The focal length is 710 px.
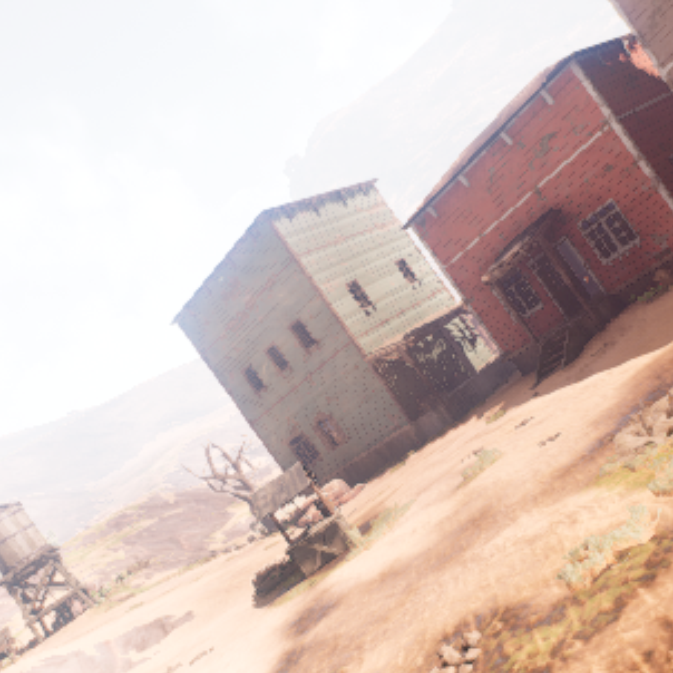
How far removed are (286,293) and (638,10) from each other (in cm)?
1573

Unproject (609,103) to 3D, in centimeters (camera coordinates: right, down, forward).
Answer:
(773, -641, 2113)

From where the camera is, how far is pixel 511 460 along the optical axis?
13.2m

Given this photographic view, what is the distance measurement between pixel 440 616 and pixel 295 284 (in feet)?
72.7

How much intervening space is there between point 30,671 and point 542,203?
70.9 ft

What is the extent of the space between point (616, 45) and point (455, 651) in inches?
840

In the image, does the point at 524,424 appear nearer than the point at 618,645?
No

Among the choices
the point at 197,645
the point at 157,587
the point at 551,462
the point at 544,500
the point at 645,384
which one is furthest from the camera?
the point at 157,587

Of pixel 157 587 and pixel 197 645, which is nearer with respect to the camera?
pixel 197 645

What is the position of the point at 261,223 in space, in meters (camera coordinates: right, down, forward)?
(-2.96, -4.29, 29.39)

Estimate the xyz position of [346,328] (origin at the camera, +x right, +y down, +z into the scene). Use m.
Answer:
(0.42, -0.15, 28.58)

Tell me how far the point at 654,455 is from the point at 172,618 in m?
17.9

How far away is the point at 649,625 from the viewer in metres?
4.97

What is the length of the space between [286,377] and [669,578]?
26.2 m

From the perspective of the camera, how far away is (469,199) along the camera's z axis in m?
25.1

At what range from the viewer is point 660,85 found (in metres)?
23.4

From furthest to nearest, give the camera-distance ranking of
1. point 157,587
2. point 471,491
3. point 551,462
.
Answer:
point 157,587
point 471,491
point 551,462

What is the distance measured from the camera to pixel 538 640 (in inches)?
228

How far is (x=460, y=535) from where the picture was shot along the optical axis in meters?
10.8

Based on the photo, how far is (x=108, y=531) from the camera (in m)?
55.3

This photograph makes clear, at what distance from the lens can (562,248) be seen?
31.2m

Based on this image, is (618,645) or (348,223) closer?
(618,645)

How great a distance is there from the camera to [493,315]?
2613 cm
